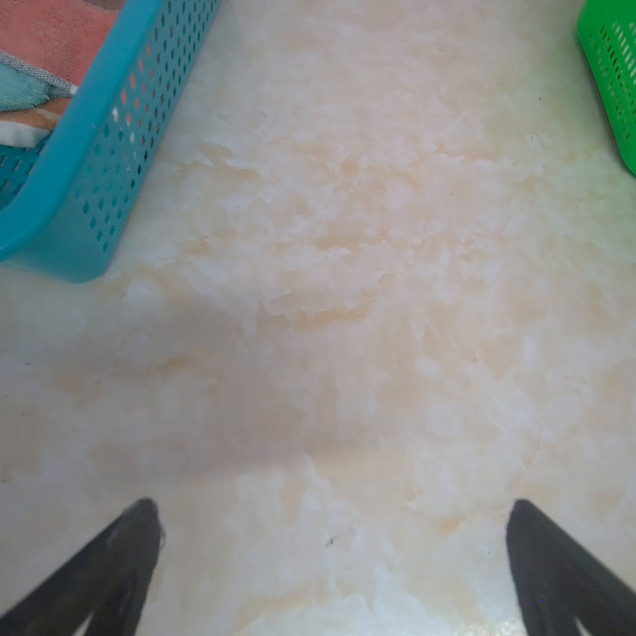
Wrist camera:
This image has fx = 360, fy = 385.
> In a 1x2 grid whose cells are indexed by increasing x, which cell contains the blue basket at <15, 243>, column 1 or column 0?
Column 0.
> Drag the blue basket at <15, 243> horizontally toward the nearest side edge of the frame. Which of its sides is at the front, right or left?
Left.
